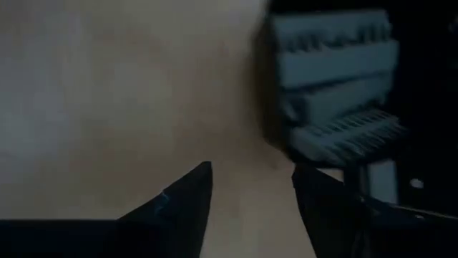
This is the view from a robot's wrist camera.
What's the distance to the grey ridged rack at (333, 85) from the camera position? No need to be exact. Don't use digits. Five inches
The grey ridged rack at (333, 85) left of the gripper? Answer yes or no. No
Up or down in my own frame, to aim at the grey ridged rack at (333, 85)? Up
